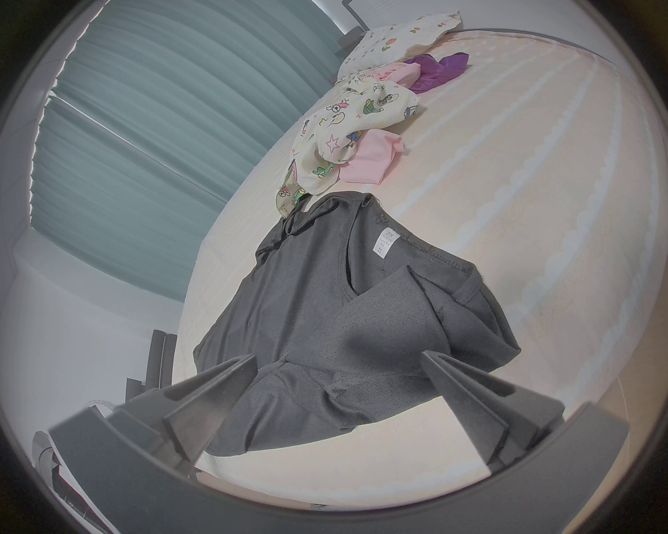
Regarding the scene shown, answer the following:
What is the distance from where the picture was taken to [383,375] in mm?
122

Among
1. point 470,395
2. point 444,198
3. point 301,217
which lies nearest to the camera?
point 470,395

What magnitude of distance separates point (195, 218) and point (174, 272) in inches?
33.00

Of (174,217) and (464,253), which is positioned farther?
(174,217)

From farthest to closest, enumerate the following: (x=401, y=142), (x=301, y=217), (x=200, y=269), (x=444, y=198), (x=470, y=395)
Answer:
(x=200, y=269) > (x=301, y=217) > (x=401, y=142) > (x=444, y=198) > (x=470, y=395)

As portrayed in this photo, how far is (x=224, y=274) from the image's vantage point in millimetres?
499

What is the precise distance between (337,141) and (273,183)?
383 millimetres

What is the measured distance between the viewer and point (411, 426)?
104mm

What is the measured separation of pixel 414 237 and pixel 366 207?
3.12 inches

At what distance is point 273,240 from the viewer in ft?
1.049

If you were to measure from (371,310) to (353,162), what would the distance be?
233mm

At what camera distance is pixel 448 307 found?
112mm

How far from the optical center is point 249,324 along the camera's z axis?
28.8 cm

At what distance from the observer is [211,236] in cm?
104.0

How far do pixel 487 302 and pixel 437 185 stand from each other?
0.454 feet

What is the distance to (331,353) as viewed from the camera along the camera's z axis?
14.4 cm

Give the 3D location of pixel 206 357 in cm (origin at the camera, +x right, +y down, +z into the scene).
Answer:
(-31.2, 22.0, 35.9)

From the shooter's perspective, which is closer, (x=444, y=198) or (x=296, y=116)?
(x=444, y=198)

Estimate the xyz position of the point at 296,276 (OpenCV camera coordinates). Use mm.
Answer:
(-52, 12, 247)

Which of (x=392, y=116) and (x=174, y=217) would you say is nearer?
(x=392, y=116)

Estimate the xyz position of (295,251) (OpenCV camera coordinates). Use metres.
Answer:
(-0.060, -0.026, 0.276)

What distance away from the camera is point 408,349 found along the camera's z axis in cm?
12.2

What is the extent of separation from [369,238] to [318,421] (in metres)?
0.204
